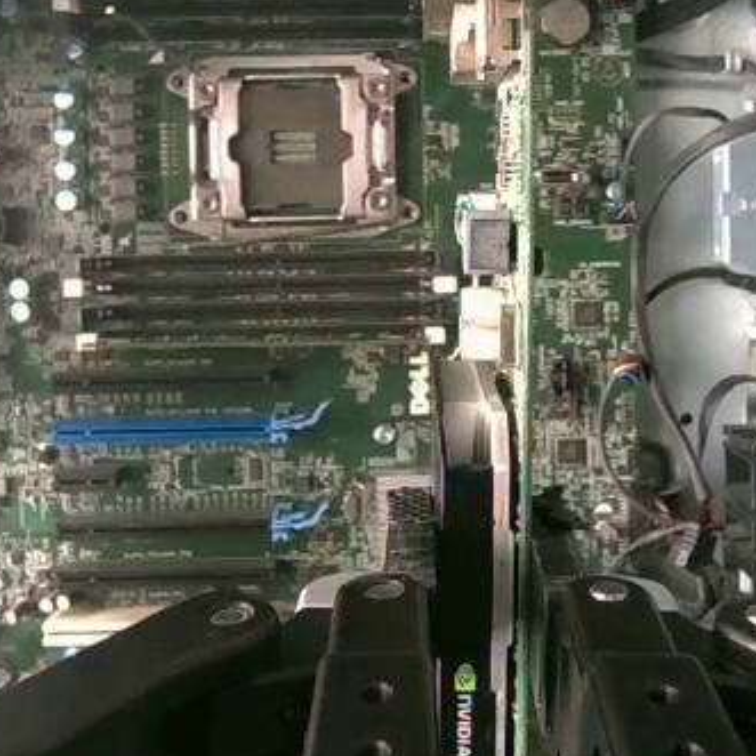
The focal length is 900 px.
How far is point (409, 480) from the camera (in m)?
0.378
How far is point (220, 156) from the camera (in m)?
0.368
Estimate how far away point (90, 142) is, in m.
0.371
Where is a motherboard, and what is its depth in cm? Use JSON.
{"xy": [240, 215], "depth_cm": 36.9}
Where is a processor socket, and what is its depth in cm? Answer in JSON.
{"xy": [291, 145], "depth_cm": 37.2}
